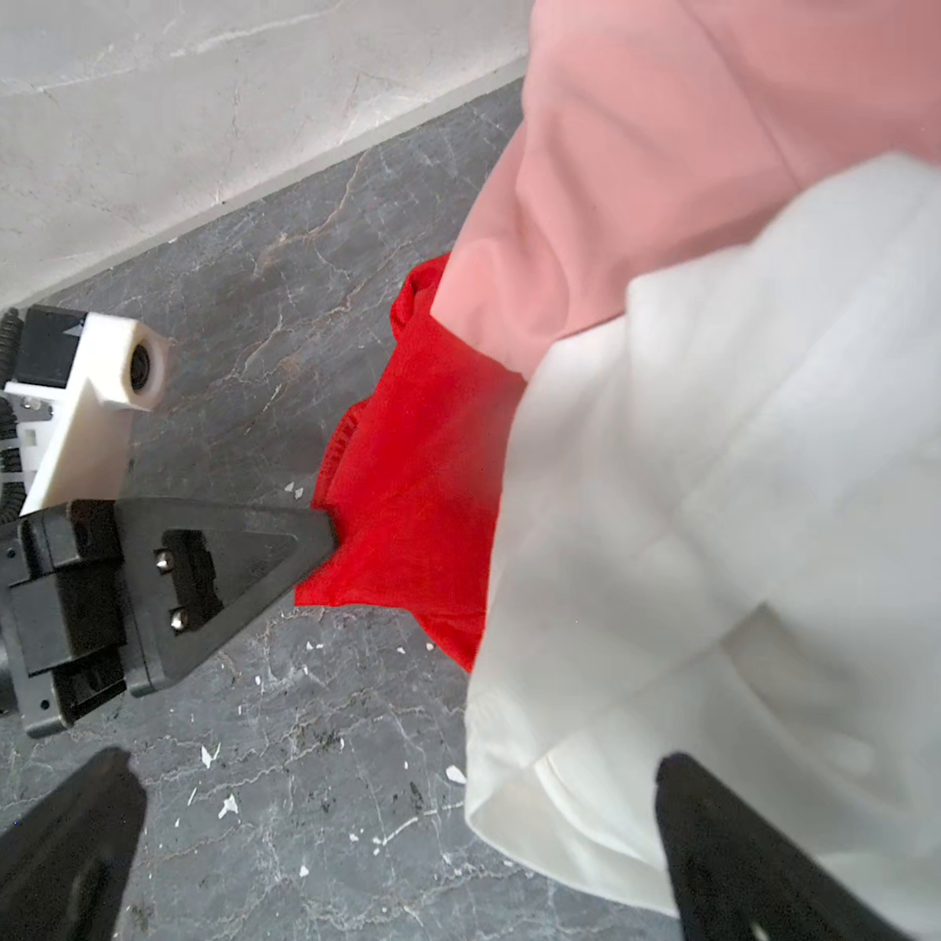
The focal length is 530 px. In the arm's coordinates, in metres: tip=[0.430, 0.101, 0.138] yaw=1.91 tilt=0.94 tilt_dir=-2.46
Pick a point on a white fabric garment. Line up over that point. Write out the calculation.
White fabric garment: pixel (840, 549)
Going straight down, the gripper lands at: (475, 751)
Offset right in the image: about 0.079 m
Offset up in the image: about 0.034 m
Image right, in the arm's axes = (cos(yaw), sin(yaw)) = (cos(1.91), sin(1.91)) = (-0.333, 0.943)
Image up, in the arm's axes = (-sin(yaw), cos(yaw)) = (-0.943, -0.333)
Move = offset right * image right + offset up * image up = 0.079 * (-0.333, 0.943) + 0.034 * (-0.943, -0.333) = (-0.058, 0.063) m
New position = tip + move = (0.430, 0.101) + (-0.058, 0.063) = (0.372, 0.164) m
Distance to move = sqrt((-0.058)^2 + 0.063^2) = 0.086 m
Lined up before the move (within 0.02 m)? 0.086 >= 0.02, so no
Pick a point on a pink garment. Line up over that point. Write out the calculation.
Pink garment: pixel (693, 106)
Going straight down, the gripper lands at: (475, 751)
Offset right in the image: about 0.077 m
Offset up in the image: about 0.144 m
Image right, in the arm's axes = (cos(yaw), sin(yaw)) = (cos(1.91), sin(1.91)) = (-0.333, 0.943)
Image up, in the arm's axes = (-sin(yaw), cos(yaw)) = (-0.943, -0.333)
Move = offset right * image right + offset up * image up = 0.077 * (-0.333, 0.943) + 0.144 * (-0.943, -0.333) = (-0.161, 0.025) m
New position = tip + move = (0.430, 0.101) + (-0.161, 0.025) = (0.269, 0.126) m
Distance to move = sqrt((-0.161)^2 + 0.025^2) = 0.163 m
Lined up before the move (within 0.02 m)? 0.163 >= 0.02, so no
